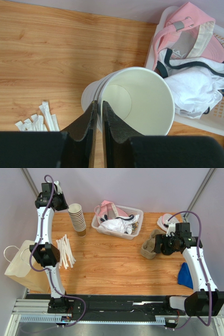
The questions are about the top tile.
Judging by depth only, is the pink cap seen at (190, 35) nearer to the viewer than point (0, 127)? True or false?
false
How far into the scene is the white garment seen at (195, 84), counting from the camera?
~41.5cm
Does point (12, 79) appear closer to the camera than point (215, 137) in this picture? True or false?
true
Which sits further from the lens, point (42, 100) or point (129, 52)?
point (129, 52)
